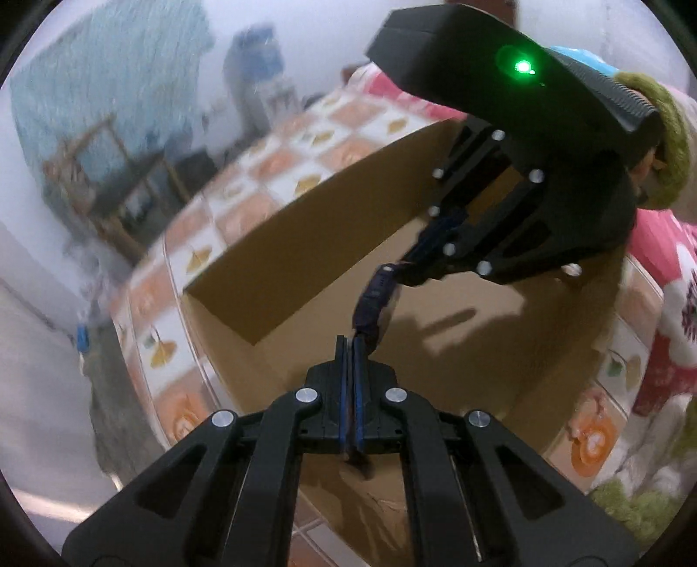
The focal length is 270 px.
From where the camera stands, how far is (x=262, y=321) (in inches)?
9.86

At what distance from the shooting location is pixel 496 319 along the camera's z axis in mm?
238

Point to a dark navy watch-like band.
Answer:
(374, 300)

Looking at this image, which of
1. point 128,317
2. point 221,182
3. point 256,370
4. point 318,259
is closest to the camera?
point 256,370

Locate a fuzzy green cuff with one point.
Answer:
[671,144]

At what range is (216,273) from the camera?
19.0 cm

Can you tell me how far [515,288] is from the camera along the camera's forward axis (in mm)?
250

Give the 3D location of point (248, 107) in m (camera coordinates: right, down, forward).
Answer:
(-0.672, -1.120, 1.413)

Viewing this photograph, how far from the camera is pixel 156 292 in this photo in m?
0.327

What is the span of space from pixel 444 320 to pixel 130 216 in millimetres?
1778

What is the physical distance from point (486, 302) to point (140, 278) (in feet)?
1.663

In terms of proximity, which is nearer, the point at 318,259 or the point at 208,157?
the point at 318,259

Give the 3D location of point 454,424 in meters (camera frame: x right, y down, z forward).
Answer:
(0.032, 0.045, 0.070)

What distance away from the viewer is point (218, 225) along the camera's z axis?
14.96 inches

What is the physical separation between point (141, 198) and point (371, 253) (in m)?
1.677

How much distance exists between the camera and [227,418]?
0.065 metres

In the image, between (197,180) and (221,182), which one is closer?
(221,182)

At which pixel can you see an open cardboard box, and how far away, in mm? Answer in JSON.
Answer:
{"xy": [304, 227], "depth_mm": 228}

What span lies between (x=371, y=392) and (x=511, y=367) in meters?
0.195

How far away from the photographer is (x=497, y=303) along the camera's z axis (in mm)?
246
